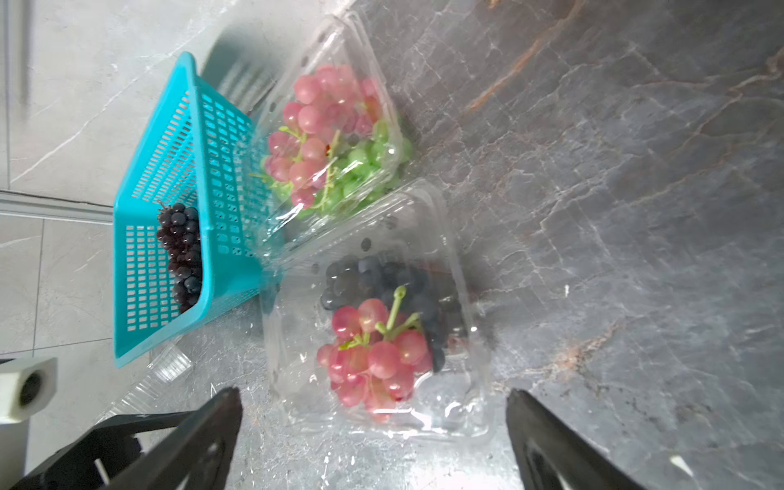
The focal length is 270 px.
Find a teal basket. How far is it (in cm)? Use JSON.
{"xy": [181, 169], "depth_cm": 41.1}
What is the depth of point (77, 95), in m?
0.372
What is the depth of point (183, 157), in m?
0.393
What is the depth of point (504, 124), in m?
0.191
